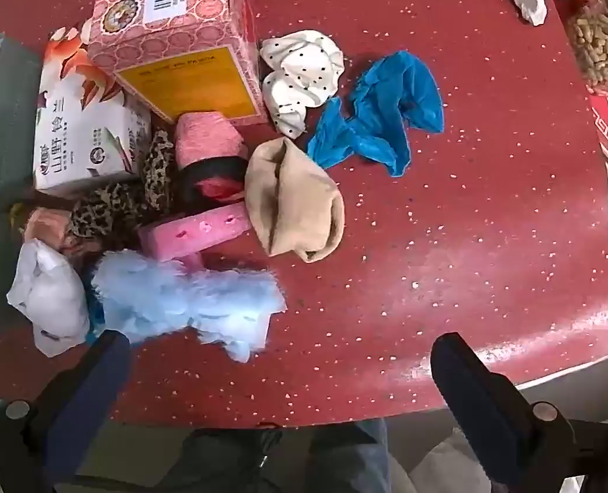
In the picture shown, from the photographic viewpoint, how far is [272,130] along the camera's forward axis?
27.4cm

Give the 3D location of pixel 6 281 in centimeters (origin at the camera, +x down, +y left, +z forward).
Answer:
(3.7, 27.3, 25.0)

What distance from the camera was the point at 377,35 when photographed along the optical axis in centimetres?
27.0

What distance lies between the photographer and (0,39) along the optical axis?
0.615ft

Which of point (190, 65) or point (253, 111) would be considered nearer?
point (190, 65)

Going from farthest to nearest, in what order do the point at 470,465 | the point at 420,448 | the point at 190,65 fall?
1. the point at 420,448
2. the point at 470,465
3. the point at 190,65

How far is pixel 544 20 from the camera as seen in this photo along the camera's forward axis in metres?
0.262

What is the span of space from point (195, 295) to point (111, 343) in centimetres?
13.7

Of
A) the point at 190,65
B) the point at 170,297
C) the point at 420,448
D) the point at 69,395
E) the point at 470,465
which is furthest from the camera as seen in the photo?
the point at 420,448

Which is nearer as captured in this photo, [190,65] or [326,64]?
[190,65]

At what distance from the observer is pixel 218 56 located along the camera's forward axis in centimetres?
16.1

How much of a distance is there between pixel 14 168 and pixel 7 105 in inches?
2.34

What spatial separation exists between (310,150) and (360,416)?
217 millimetres

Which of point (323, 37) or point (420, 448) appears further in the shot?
point (420, 448)

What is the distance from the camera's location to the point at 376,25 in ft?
0.884

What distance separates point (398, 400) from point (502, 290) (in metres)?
0.126

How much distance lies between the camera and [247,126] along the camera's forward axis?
27.6cm

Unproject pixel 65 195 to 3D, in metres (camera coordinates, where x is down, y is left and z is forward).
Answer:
(-0.040, 0.196, 0.249)

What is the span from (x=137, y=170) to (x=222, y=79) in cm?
9.9

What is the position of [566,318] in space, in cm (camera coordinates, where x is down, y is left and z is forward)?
(7.1, -24.7, 27.0)

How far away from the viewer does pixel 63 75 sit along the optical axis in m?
0.215

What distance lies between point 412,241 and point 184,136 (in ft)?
0.609

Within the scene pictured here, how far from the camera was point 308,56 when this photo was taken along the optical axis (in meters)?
0.221
